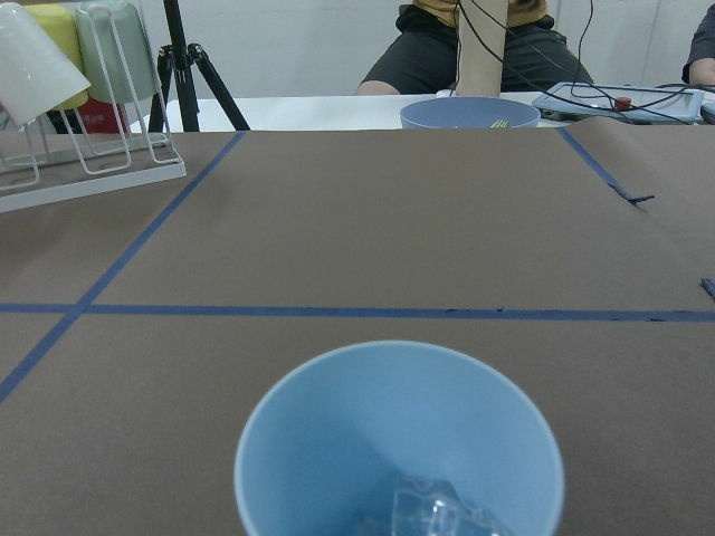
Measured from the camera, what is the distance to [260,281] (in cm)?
35.7

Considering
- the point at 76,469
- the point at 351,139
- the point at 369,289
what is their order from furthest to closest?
the point at 351,139
the point at 369,289
the point at 76,469

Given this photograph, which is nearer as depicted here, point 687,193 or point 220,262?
point 220,262

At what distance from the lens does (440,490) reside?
0.555 ft

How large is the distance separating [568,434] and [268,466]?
0.153 m

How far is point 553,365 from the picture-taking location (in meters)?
0.274

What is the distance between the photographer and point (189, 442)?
238 mm

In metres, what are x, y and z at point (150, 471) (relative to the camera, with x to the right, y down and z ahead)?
(-0.090, 0.087, 0.225)

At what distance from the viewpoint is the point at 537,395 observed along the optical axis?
0.255 m

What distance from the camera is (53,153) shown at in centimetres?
58.0

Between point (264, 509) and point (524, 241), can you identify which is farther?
point (524, 241)

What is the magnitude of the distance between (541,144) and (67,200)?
0.499 m

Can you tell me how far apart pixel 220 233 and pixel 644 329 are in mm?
309

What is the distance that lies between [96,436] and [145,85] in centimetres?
41.0

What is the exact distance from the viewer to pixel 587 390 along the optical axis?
0.843 ft

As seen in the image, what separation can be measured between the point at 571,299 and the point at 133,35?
46.9 cm

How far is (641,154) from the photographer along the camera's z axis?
1.793 feet

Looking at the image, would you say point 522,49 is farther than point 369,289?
Yes

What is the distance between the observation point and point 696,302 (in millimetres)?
317

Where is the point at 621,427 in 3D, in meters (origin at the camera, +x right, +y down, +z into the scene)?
(0.120, 0.071, 0.236)

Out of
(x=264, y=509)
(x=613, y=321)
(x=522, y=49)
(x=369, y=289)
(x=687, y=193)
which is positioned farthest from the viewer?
(x=522, y=49)

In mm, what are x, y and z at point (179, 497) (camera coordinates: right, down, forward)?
(-74, 93, 214)

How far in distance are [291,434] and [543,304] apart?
8.62 inches
